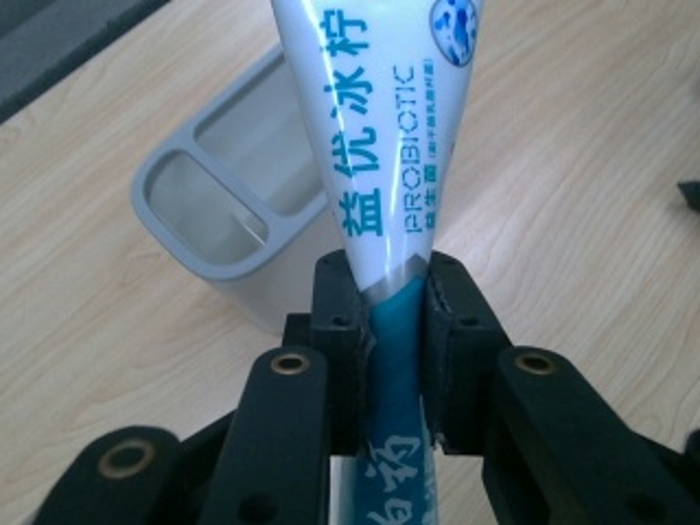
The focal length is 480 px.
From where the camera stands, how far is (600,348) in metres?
0.27

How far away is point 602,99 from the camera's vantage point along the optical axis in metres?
0.33

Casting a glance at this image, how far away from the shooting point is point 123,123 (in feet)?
1.18

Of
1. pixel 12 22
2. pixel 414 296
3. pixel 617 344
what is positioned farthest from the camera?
pixel 12 22

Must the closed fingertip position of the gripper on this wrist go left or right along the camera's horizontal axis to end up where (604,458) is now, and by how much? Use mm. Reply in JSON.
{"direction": "right", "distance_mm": 22}

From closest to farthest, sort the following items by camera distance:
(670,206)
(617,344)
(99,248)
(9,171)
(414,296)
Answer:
(414,296) → (617,344) → (670,206) → (99,248) → (9,171)

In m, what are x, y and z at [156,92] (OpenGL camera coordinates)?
(-0.152, 0.133, -0.367)

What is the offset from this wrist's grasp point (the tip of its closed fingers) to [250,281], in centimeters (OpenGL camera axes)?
(-4.7, 0.0, -7.8)

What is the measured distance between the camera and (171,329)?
296 mm

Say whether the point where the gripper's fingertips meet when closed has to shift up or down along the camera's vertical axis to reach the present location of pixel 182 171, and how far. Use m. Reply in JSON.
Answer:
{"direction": "up", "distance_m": 0.049}

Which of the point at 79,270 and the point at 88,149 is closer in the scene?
the point at 79,270

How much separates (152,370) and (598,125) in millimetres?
332

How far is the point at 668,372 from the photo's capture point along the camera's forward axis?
10.42 inches

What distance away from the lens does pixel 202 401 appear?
0.28 m

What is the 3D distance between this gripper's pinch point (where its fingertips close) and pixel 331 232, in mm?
104

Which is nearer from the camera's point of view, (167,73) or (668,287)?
(668,287)

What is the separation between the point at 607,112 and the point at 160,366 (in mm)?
338

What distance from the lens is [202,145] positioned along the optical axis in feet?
0.71

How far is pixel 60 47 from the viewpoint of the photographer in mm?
1257

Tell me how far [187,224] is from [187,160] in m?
0.03

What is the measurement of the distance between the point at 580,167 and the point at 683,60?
0.385 feet

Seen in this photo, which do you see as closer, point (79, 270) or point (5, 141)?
point (79, 270)

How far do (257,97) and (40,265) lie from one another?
0.687 ft

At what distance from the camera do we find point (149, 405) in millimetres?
279

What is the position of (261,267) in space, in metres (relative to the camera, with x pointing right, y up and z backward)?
(-0.035, -0.002, -0.185)

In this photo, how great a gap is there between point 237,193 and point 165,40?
0.27 metres

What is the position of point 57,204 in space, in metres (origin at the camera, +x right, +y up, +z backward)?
(-0.212, 0.042, -0.336)
